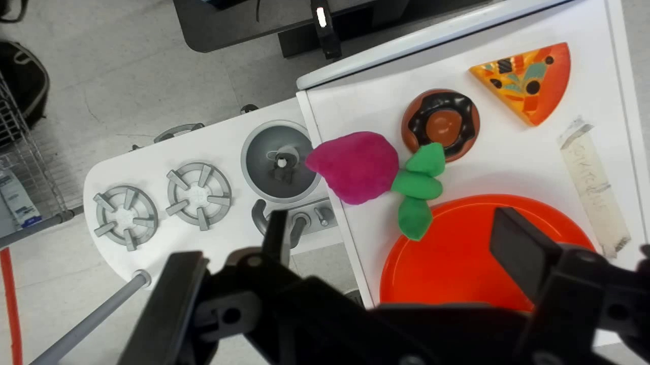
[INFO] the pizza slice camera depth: 28.4 cm
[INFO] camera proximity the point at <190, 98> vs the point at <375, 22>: the point at <375, 22>
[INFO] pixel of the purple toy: <358, 164>
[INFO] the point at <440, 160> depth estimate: 28.8 cm
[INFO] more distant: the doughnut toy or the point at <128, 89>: the point at <128, 89>
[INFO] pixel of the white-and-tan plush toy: not in this picture
